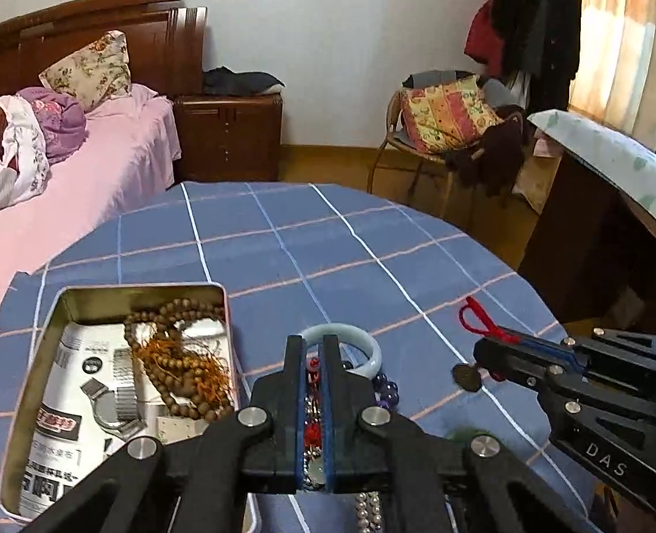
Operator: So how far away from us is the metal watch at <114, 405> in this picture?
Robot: Maybe 8.2 inches.
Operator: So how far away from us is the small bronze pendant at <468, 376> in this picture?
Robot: Maybe 11.2 inches.
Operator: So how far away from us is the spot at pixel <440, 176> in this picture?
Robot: Maybe 60.8 inches.
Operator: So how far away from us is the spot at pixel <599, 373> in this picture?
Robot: Maybe 5.6 inches.
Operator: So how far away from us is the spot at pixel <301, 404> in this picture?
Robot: Maybe 3.3 inches.
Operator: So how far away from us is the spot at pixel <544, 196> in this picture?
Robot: Maybe 76.1 inches.
